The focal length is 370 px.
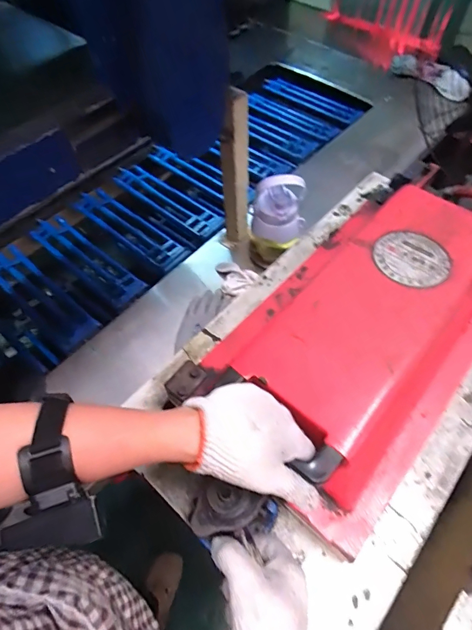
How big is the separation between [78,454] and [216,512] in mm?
173

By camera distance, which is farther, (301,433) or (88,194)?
(88,194)

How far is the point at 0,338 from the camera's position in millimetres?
1021

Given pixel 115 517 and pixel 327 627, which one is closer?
pixel 327 627

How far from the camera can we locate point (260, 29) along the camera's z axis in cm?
143.9

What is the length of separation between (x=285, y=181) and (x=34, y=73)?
44.6 centimetres

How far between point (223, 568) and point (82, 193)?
1008mm

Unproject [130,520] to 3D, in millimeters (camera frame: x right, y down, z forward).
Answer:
(-294, 575, 1045)

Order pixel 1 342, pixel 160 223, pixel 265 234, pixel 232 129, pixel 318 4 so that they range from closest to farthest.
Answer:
pixel 232 129
pixel 265 234
pixel 1 342
pixel 160 223
pixel 318 4

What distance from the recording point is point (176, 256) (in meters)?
0.92

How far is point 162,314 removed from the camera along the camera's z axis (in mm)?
786

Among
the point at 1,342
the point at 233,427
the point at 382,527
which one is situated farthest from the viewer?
the point at 1,342

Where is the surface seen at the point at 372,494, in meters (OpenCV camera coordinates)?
(0.155, 0.203, 0.423)

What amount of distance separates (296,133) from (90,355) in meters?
0.91

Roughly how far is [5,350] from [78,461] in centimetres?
90.1

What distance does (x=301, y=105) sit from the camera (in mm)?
1273

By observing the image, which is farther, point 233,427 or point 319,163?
point 319,163

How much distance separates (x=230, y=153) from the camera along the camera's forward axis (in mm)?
704

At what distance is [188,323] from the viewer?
769mm

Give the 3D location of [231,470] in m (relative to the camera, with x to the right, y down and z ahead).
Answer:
(-0.004, 0.136, 0.328)

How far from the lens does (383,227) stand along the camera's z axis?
0.53m

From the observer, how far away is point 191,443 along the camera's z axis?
0.32 metres

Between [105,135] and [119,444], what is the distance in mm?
424
